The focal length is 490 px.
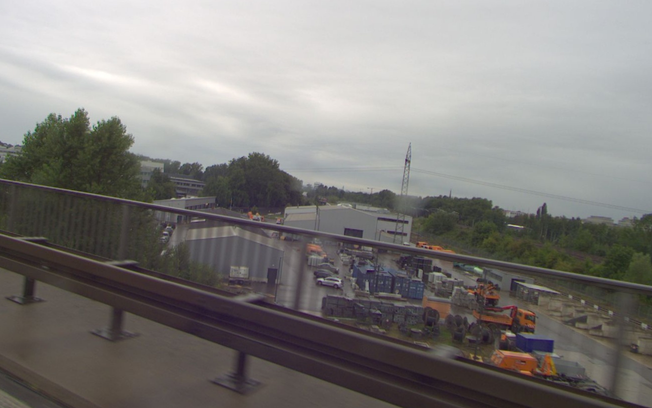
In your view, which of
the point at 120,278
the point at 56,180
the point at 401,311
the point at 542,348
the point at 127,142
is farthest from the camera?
the point at 401,311

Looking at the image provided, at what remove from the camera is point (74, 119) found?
33904 mm

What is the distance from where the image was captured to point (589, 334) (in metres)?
75.5

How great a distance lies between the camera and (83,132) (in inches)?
1338

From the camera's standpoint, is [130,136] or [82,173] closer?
[82,173]

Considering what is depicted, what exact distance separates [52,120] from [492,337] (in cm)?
5049

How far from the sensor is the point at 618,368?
194 feet

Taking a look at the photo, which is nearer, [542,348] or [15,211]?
[15,211]

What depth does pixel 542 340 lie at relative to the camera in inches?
2233

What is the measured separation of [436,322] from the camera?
203 feet

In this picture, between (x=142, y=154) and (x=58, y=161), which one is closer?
(x=58, y=161)

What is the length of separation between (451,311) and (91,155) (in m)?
51.6

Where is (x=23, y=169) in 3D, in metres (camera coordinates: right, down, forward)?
(-22.91, -2.49, 35.07)

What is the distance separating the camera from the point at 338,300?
213 ft

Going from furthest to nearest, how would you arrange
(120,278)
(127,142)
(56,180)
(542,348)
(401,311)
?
(401,311) → (542,348) → (120,278) → (127,142) → (56,180)

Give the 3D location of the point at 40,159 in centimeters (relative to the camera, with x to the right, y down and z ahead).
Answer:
(-2143, -320, 3487)

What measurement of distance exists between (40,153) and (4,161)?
3187 mm

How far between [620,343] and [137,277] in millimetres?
66621

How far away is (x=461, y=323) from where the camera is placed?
6364cm

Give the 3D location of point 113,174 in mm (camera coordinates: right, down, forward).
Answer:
(-15233, -2045, 33819)

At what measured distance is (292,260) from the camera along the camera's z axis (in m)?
4.35

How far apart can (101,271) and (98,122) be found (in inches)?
402

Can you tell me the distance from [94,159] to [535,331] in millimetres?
57010
